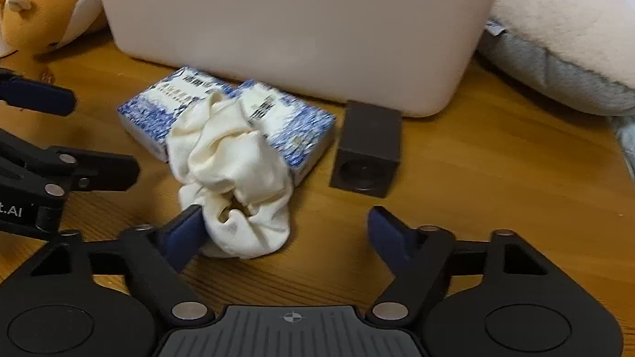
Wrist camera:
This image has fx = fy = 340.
**Question:** Which is physically smaller: the cream satin scrunchie, or the black block at column 367, row 154?
**Answer:** black block

**Question:** Which horizontal direction does the cream satin scrunchie take toward the black block at column 367, row 154 in this image, right or left?
**Answer:** right

